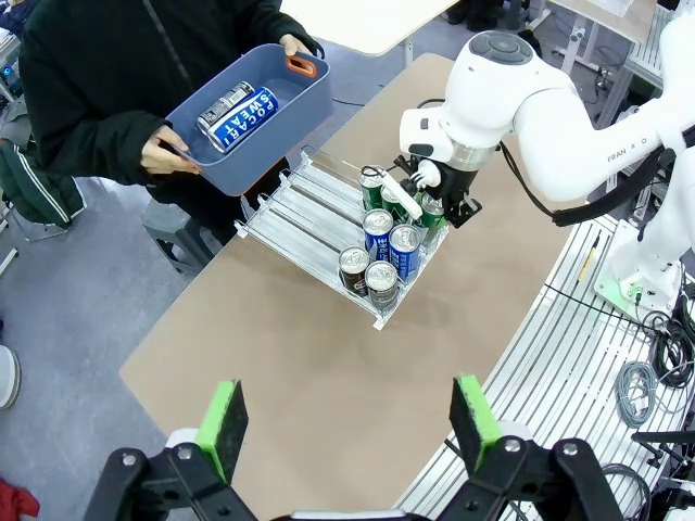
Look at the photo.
[request] I wonder if the point at (455,310) is further away from the camera than the dispenser at pixel (285,212).
[reply] no
[request] what depth is the black-and-silver can at pixel (222,100) at
Use a full sentence.
[reply] The black-and-silver can at pixel (222,100) is at a depth of 64.7 cm.
[request] From the black-and-silver can at pixel (222,100), how far is the dispenser at pixel (285,212)? Use a full sentence.
[reply] The distance from the black-and-silver can at pixel (222,100) to the dispenser at pixel (285,212) is 28.5 cm.
[request] How far apart, point to point, are the point at (299,124) and the blue can at pixel (244,117)? Use a full sentence.
[reply] From the point at (299,124) to the blue can at pixel (244,117) it is 9.9 cm.
[request] camera to the blue can at pixel (244,117) distance pls
Use a full sentence.
[reply] From the viewpoint of this photo, the blue can at pixel (244,117) is 62.7 cm away.
[request] Taking depth into account, what's the distance between the point at (500,371) and the point at (337,97)? Use a full sentence.
[reply] The actual distance between the point at (500,371) and the point at (337,97) is close to 200.2 cm.
